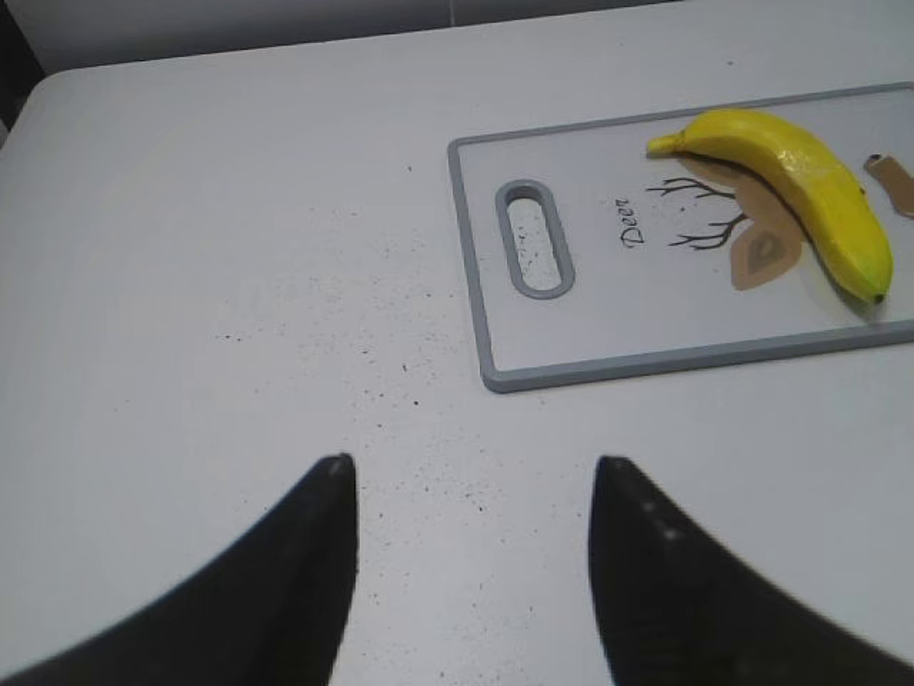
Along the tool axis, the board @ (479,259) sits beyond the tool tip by 35 cm.
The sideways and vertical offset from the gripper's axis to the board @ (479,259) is 1 cm right and 5 cm down.
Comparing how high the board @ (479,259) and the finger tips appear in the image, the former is higher.
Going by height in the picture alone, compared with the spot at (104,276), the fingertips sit lower.
